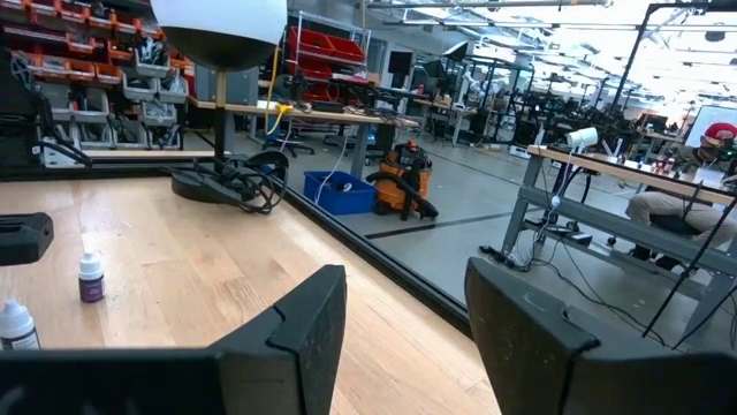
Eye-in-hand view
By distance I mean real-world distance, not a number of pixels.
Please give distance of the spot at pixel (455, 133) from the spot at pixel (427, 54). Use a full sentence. The distance of the spot at pixel (455, 133) from the spot at pixel (427, 54) is about 3.7 ft.
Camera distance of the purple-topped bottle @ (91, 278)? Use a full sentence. The purple-topped bottle @ (91, 278) appears at a camera distance of 1.1 ft.
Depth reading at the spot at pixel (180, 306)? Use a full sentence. The spot at pixel (180, 306) appears at a camera distance of 1.2 ft.
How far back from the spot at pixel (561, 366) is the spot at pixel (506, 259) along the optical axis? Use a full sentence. The front-to-back separation from the spot at pixel (561, 366) back to the spot at pixel (506, 259) is 8.1 ft.
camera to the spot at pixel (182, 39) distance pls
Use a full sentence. The image puts the spot at pixel (182, 39) at a depth of 1.7 ft.
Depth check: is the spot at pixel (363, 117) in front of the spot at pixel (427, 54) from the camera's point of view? yes
